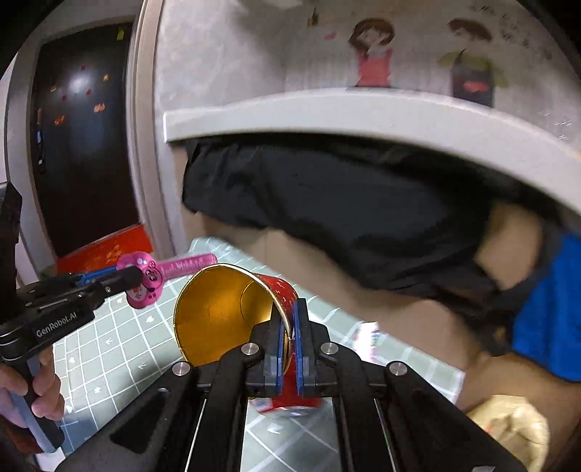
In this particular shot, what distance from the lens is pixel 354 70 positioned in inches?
25.57

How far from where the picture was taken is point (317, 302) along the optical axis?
1.261ft

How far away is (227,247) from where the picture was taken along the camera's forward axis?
54.9 centimetres

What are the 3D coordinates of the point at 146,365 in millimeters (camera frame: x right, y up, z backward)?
(-215, -180, -251)

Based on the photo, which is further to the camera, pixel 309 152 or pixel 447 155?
pixel 309 152

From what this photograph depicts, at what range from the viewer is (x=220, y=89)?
68.6cm

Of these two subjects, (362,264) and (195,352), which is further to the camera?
(362,264)

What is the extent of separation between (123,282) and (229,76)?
0.90m

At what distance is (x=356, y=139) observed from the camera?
9.30 inches

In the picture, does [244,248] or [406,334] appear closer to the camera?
[406,334]

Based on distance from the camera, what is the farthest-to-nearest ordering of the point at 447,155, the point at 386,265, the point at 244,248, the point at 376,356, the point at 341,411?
the point at 244,248
the point at 376,356
the point at 386,265
the point at 447,155
the point at 341,411

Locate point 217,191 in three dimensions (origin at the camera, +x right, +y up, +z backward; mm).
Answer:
(-157, 120, -462)

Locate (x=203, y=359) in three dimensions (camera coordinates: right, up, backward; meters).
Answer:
(-0.055, -0.073, -0.123)

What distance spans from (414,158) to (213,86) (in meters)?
0.81

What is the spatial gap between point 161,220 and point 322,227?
0.69m

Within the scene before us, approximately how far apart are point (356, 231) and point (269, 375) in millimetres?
212

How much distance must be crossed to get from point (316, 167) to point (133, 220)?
2.19 m

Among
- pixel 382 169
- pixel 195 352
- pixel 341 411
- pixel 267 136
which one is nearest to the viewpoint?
pixel 341 411

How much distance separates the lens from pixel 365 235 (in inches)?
9.71

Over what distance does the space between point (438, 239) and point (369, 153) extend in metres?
0.12

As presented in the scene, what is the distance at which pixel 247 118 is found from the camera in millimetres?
331

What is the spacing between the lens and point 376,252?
0.826 feet

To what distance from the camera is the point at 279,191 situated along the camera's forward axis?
0.34 metres
